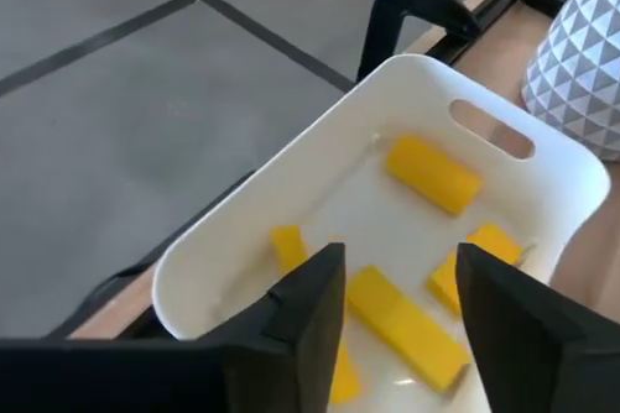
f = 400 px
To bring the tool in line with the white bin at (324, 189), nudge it left.
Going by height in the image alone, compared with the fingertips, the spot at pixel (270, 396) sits lower.
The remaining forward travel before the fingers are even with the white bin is 14.8 cm.
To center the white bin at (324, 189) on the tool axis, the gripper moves 4.0 cm left and 3.0 cm down.
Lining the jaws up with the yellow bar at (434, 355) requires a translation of 2.4 cm right and 9.7 cm down.
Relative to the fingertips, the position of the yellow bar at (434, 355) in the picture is lower.
